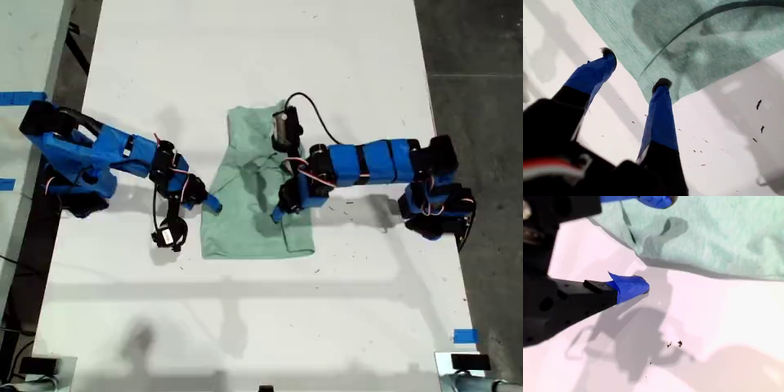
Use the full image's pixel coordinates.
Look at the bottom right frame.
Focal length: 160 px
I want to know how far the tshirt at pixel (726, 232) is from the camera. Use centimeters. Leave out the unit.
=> 7.3
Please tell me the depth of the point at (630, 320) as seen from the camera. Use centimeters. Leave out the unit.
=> 10.3
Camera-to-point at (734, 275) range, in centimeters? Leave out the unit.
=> 7.2
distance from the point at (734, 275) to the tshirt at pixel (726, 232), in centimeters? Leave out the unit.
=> 2.0
